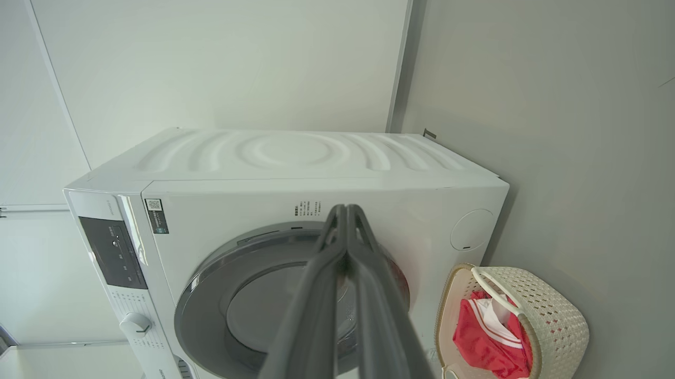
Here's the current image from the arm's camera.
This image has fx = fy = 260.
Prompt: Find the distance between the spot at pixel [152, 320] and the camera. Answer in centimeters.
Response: approx. 40.2 cm

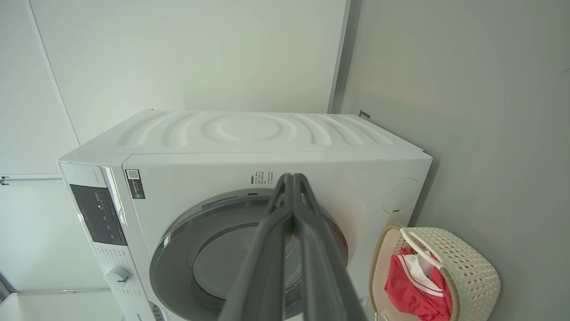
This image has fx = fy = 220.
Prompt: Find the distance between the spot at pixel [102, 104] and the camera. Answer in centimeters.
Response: approx. 65.7 cm

